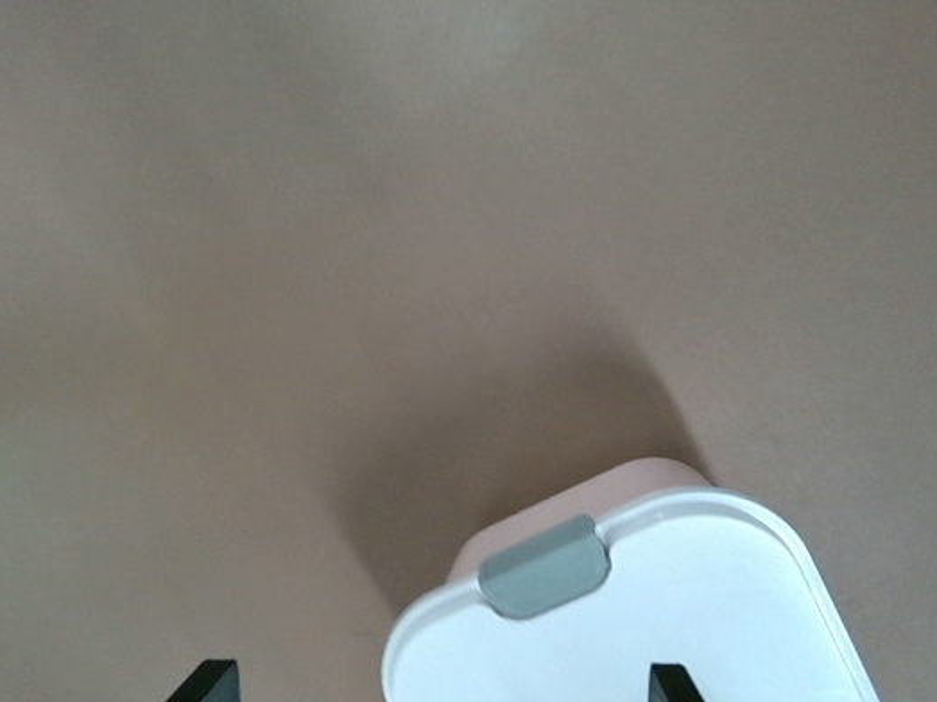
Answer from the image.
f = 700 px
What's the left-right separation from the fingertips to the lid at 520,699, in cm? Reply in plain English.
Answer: The horizontal offset in the image from the tool tip to the lid at 520,699 is 2.7 cm to the right.
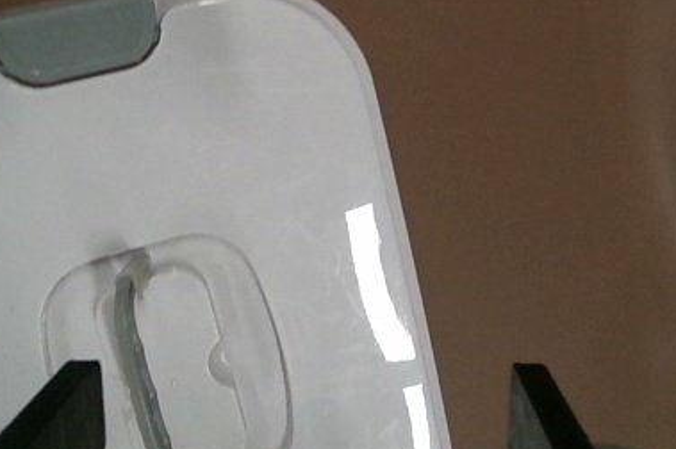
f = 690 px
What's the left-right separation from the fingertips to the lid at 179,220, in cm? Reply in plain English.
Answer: The horizontal offset in the image from the tool tip to the lid at 179,220 is 6.2 cm to the left.
